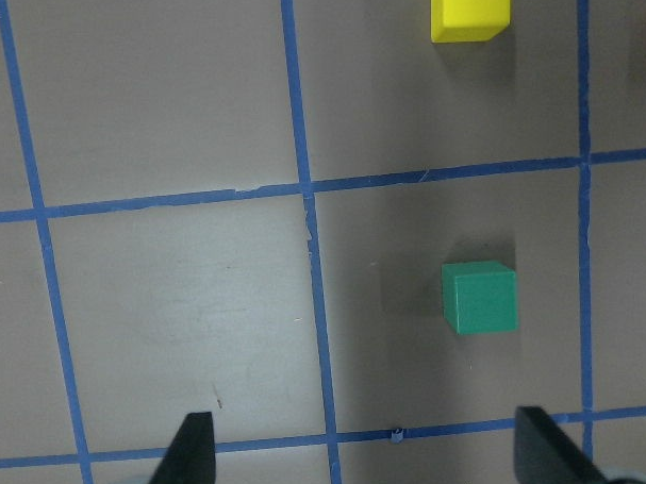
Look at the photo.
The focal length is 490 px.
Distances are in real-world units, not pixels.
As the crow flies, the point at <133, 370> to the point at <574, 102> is 18 in.
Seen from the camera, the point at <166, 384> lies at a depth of 18 in.
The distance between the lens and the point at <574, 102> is 17 in.
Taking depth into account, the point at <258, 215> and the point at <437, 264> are 7 in apart.
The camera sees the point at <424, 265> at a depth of 17 in.
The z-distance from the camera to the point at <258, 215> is 17 in.
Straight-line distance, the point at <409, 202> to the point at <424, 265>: 2 in.
